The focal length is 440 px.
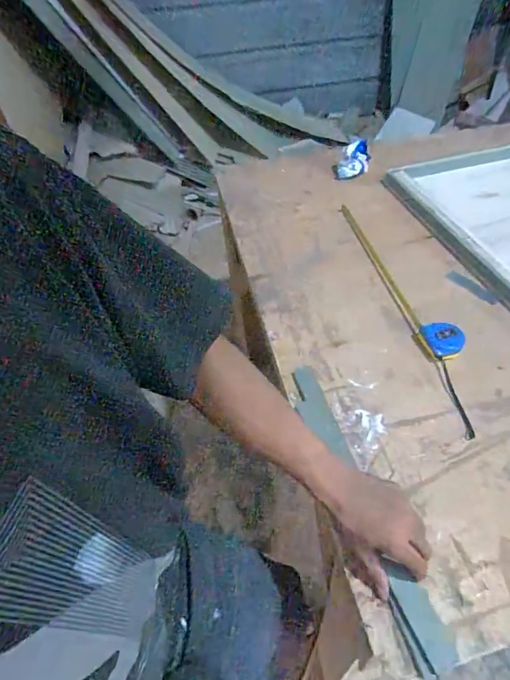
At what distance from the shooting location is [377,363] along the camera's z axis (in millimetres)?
716

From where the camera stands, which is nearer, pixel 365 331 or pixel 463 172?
pixel 365 331

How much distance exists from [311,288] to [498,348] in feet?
1.18

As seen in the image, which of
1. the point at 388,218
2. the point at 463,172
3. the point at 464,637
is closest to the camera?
the point at 464,637

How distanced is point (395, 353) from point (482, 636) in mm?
401

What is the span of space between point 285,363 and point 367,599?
0.36 m

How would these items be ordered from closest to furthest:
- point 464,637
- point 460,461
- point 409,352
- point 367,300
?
point 464,637 < point 460,461 < point 409,352 < point 367,300

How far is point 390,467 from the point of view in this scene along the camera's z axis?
59.0cm

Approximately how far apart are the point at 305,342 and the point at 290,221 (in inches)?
16.65

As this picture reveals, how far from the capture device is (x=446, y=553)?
512 mm

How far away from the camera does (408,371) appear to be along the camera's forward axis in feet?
2.28

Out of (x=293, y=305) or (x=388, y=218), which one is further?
(x=388, y=218)

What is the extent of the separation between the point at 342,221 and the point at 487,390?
0.53 meters

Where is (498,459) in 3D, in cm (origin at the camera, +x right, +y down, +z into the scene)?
(34.3, 16.6, 58.4)

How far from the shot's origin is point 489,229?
0.96 metres

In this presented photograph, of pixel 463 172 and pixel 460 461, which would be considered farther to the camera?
pixel 463 172

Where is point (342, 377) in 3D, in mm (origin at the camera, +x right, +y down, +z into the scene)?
(147, 59, 701)

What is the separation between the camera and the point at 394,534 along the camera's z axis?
0.45 m

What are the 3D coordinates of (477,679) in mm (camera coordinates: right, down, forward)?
(567, 852, 1073)

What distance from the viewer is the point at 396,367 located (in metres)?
0.70

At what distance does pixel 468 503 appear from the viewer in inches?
21.56

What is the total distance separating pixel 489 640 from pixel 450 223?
31.72 inches

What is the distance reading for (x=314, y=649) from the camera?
42.60 inches
